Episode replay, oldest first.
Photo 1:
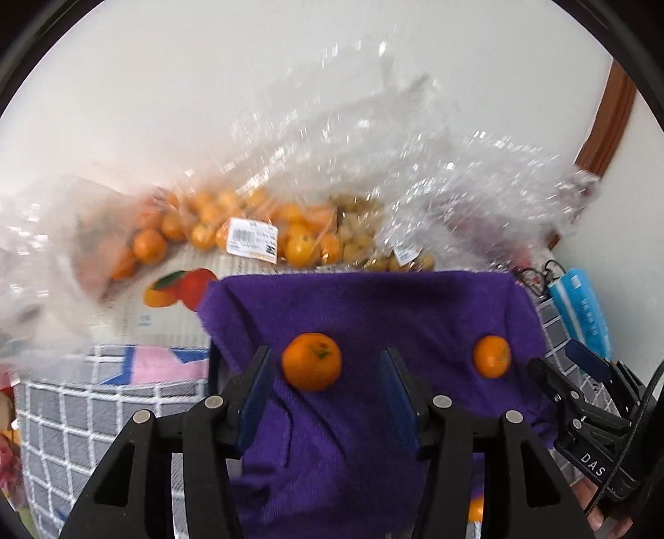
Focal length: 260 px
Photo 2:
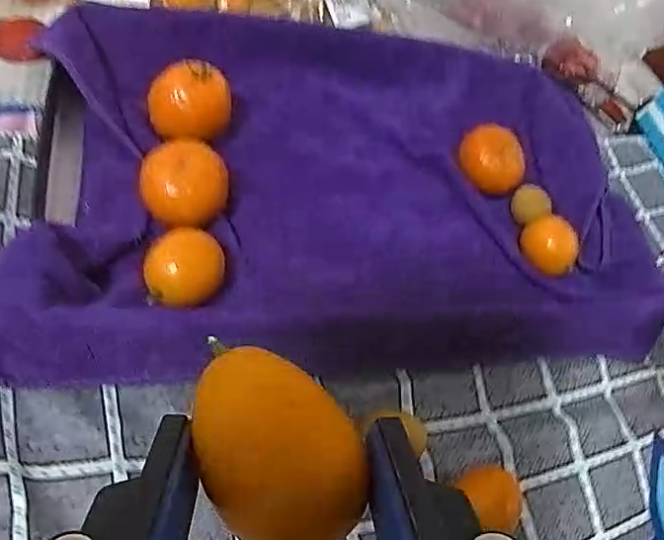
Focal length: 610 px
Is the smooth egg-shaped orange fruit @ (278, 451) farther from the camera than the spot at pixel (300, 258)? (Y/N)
N.
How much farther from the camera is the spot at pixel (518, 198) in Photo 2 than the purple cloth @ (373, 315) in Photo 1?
11.4 centimetres.
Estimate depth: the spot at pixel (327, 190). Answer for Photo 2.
31.7 centimetres.
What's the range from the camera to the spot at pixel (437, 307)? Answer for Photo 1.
24.2 centimetres.
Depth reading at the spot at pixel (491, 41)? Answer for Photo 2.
42.7 centimetres.
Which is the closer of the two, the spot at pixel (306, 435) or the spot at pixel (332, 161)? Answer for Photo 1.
The spot at pixel (306, 435).
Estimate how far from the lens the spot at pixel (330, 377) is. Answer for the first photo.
17.4 centimetres.
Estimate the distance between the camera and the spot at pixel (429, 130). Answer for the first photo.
20.9 centimetres.
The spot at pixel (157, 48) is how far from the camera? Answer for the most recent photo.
32.1 centimetres.
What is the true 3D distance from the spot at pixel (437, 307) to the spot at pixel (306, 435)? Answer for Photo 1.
17.3 centimetres.
